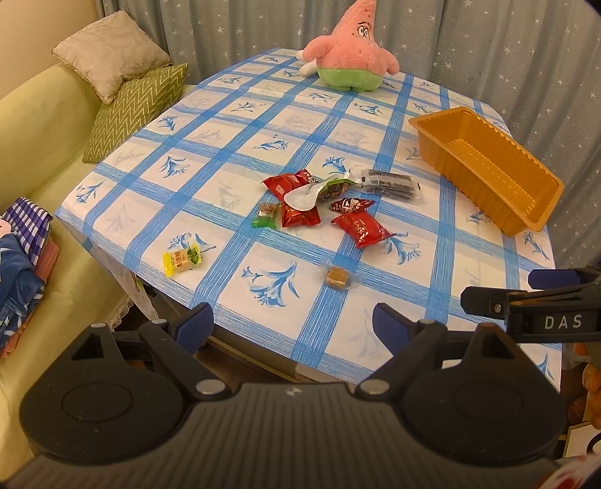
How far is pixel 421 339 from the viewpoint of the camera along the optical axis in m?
0.081

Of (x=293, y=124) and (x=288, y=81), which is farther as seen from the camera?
(x=288, y=81)

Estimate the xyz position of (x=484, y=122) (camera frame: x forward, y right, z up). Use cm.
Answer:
(43.3, 38.4, 23.2)

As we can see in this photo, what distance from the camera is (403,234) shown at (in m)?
0.337

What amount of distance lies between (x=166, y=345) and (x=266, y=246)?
0.245 m

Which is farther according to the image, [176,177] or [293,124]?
[293,124]

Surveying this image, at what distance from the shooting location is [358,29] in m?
0.491

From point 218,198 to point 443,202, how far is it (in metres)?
0.325

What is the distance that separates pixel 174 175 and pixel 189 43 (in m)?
1.018

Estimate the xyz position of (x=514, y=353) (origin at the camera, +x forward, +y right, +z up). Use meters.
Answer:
(0.061, 0.068, -0.035)

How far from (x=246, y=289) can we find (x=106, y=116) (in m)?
1.052

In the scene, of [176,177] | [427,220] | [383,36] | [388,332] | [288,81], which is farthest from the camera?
[383,36]

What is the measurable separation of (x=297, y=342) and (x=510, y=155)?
1.688 feet

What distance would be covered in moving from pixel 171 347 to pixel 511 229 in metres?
0.438

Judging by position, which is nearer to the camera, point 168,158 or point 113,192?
point 113,192

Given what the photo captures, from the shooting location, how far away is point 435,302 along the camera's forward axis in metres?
0.279

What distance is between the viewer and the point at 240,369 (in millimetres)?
861

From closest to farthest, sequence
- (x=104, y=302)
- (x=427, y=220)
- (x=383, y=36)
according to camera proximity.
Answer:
(x=427, y=220) → (x=383, y=36) → (x=104, y=302)

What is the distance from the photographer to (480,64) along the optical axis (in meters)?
0.632

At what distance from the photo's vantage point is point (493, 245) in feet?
1.082

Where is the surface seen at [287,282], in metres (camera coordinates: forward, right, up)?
(0.292, -0.007, -0.046)

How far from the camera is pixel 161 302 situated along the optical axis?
2.001ft

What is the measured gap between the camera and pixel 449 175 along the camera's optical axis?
40.1 centimetres
